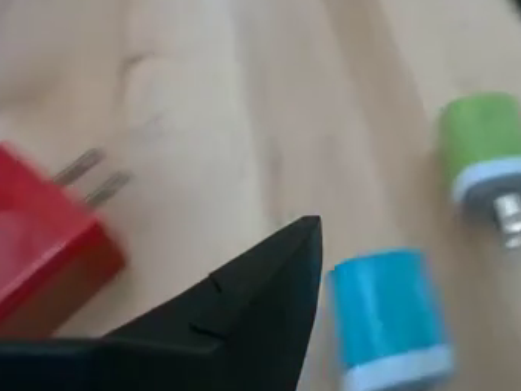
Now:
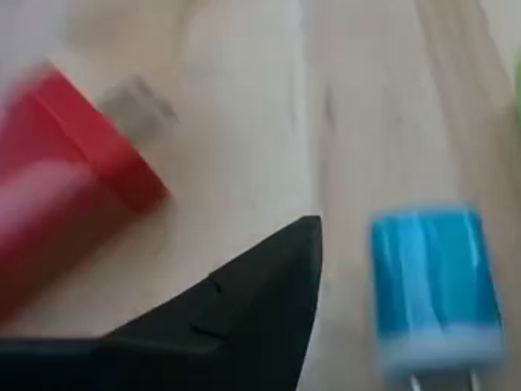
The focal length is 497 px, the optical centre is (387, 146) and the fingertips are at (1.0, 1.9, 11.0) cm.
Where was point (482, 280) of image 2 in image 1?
[431, 309]
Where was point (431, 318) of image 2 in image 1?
[392, 347]
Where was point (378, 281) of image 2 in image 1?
[341, 319]
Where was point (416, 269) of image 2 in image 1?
[374, 305]
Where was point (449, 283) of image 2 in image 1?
[404, 314]
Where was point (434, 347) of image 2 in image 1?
[397, 371]
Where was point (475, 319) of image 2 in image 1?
[430, 344]
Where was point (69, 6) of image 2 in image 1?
out of view
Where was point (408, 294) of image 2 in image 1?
[371, 326]
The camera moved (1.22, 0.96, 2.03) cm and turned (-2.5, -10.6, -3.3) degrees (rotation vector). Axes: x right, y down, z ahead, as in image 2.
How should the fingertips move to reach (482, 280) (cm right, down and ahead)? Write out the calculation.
Same point in image 1: (431, 309)
Lens distortion: small
Without the rotation = (431, 309) rotated by (2.5, 10.6, 3.3) degrees = (516, 295)
Shift in x = 516 − 482 = 34 px
Pixels from centre = 516 − 387 = 129 px
Depth = (focal length × move right − pixels from centre × move ahead) / shift = (497 × 1.22 − 129 × 2.03) / 34 = (606.34 − 261.87) / 34 = 344.47 / 34 = 10.1 cm
Right of the camera = (x − centre x) × depth / focal length = (482 − 387) × 10.1 / 497 = 1.9 cm
Down from the camera = (y − centre y) × depth / focal length = (280 − 146) × 10.1 / 497 = 2.7 cm
Offset = (right, down, depth) − fingertips = (1.9, 2.7, 10.1) − (1.0, 1.9, 11.0) = (0.9, 0.8, -0.9) cm
Would the fingertips close on that exact spot? yes
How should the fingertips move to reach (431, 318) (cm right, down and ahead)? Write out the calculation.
Same point in image 1: (392, 347)
Lens distortion: small
Without the rotation = (392, 347) rotated by (2.5, 10.6, 3.3) degrees = (473, 328)
Shift in x = 473 − 431 = 42 px
Pixels from centre = 473 − 387 = 86 px
Depth = (focal length × move right − pixels from centre × move ahead) / shift = (497 × 1.22 − 86 × 2.03) / 42 = (606.34 − 174.58) / 42 = 431.76 / 42 = 10.3 cm
Right of the camera = (x − centre x) × depth / focal length = (431 − 387) × 10.3 / 497 = 0.9 cm
Down from the camera = (y − centre y) × depth / focal length = (318 − 146) × 10.3 / 497 = 3.6 cm
Offset = (right, down, depth) − fingertips = (0.9, 3.6, 10.3) − (1.0, 1.9, 11.0) = (-0.1, 1.7, -0.7) cm
Would the fingertips close on that exact spot? maybe
